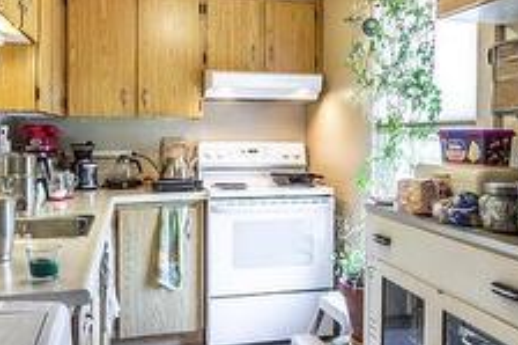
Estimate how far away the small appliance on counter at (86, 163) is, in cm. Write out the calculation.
Endpoints: (82, 141), (88, 190)
True size ≈ 31.2 cm
Size in pixels = √((88 − 82)² + (190 − 141)²) = 49 px
Focal length ≈ 530 px
Distance from the camera = focal length × true size ÷ size in pixels = 530 × 31.2 ÷ 49 = 337.5 cm
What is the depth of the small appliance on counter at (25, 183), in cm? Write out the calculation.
Endpoints: (26, 151), (26, 215)
True size ≈ 29.7 cm
Size in pixels = 215 − 151 = 64 px
Distance from the camera = focal length × true size ÷ size in pixels = 530 × 29.7 ÷ 64 = 246.0 cm
